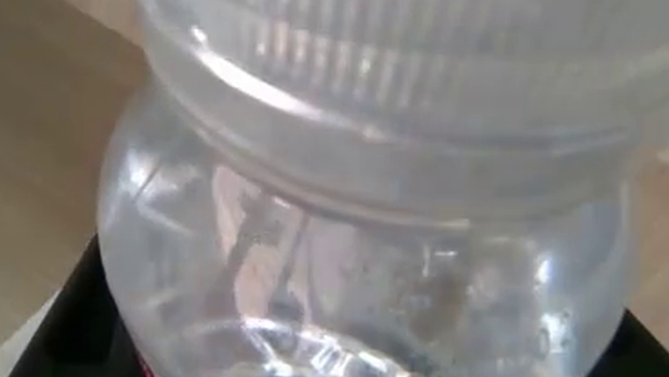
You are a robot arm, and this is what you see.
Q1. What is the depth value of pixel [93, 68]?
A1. 52.6cm

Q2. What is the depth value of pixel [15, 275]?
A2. 36.6cm

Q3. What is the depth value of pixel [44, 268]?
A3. 37.7cm

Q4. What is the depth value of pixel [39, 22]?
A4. 54.6cm

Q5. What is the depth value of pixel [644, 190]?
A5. 41.6cm

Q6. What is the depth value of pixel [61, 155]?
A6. 44.5cm

